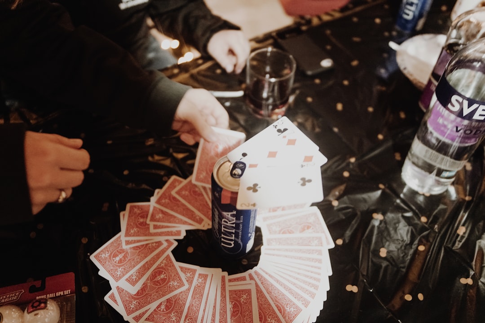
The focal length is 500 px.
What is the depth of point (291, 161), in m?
0.661
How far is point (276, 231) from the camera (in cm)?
75.0
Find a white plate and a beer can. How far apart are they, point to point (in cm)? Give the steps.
White plate: at (419, 56), depth ≈ 97.5 cm
Beer can: at (228, 214), depth ≈ 64.3 cm
Offset across the image ≈ 45.7 cm
Depth offset = 97.5 - 64.3 = 33.2 cm
Distance = sqrt(offset across the image^2 + depth offset^2) = sqrt(45.7^2 + 33.2^2) = 56.5 cm
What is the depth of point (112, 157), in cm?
82.2
